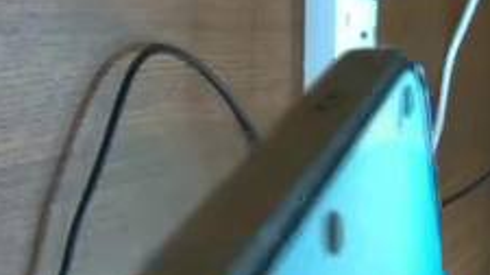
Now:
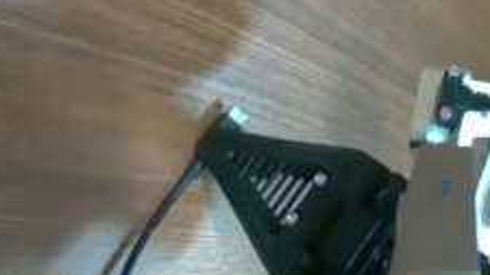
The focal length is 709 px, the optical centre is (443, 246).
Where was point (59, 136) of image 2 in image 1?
out of view
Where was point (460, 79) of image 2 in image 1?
moved
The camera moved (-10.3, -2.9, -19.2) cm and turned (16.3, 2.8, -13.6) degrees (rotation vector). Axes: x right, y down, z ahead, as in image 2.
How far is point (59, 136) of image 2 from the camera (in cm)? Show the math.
Same point in image 1: out of view, so can't triangulate
Depth: about 27.0 cm
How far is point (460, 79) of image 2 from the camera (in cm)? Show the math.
Same point in image 1: it moved, so can't triangulate
Depth: about 31.2 cm
